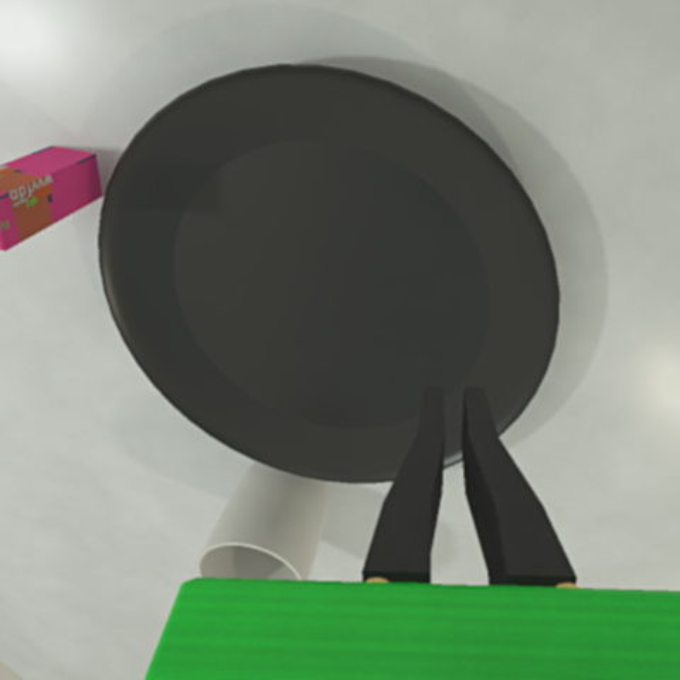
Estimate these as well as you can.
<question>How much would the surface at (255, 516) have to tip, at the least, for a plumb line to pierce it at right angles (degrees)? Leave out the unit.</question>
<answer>89</answer>
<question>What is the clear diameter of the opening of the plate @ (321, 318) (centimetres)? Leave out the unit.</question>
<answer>22.2</answer>
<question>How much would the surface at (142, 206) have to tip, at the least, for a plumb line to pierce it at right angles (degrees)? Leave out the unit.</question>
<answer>21</answer>
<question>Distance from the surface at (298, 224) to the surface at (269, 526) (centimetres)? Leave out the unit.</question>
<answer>16.4</answer>
